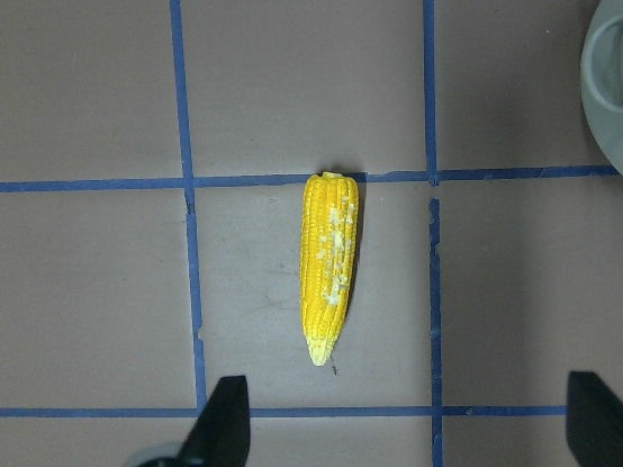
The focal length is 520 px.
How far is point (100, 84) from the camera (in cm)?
50.3
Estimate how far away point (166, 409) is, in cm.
53.5
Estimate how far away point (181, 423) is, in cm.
53.6
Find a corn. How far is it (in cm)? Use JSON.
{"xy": [331, 201], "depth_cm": 46.1}
